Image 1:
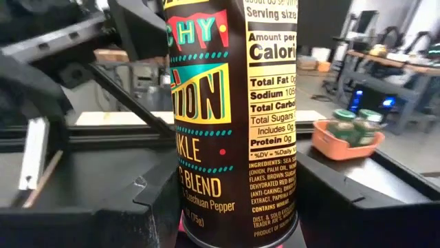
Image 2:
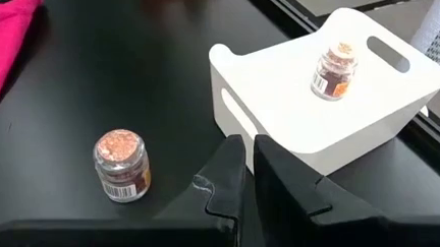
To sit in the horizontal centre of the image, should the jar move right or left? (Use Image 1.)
left

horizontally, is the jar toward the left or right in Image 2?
left

